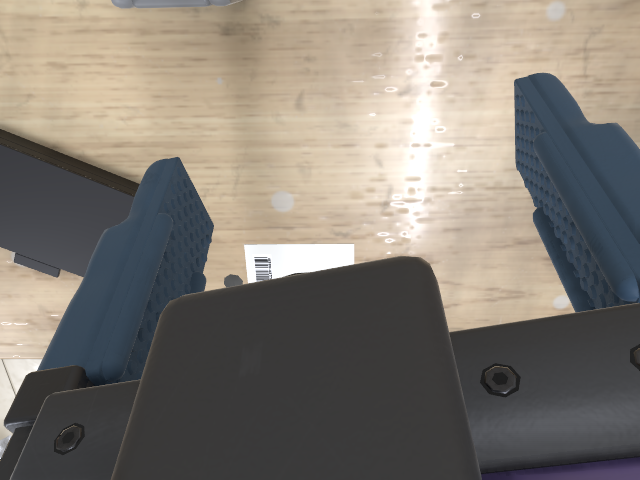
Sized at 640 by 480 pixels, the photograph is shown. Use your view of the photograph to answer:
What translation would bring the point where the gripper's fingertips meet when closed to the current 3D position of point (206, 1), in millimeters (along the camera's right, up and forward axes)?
(-61, 88, 91)

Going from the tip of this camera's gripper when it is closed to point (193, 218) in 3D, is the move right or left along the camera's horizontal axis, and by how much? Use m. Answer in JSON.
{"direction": "left", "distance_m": 0.045}

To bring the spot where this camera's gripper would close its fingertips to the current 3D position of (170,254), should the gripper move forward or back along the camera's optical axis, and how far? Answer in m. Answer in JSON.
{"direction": "back", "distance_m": 0.020}

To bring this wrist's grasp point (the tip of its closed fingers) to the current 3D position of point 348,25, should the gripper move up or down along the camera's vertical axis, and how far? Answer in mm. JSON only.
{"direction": "up", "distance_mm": 98}

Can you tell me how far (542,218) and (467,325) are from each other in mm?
274

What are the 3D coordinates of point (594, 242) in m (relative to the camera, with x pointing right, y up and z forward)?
(0.049, 0.000, 0.094)

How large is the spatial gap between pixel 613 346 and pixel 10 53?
1.160 ft

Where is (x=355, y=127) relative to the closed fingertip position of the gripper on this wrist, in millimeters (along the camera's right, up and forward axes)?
(14, 46, 170)

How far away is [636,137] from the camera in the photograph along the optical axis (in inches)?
12.74

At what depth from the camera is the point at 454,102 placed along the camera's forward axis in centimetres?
31.8

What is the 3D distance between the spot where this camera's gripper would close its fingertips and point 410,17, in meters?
0.179

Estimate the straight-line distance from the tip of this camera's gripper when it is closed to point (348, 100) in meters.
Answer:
0.174

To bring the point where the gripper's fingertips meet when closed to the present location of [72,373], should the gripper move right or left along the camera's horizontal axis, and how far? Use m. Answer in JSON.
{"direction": "left", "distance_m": 0.054}

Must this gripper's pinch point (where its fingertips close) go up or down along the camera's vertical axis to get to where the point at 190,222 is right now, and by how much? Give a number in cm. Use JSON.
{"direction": "down", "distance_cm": 1.9}

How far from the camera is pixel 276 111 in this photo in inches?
12.74

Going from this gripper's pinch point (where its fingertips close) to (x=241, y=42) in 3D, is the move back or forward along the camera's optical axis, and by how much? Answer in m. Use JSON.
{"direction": "forward", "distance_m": 0.150}

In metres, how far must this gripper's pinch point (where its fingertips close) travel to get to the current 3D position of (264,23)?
0.180

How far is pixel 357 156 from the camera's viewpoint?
0.335m

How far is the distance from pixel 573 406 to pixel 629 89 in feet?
1.021

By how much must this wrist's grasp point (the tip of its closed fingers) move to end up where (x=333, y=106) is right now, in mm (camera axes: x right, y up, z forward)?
(0, 57, 165)
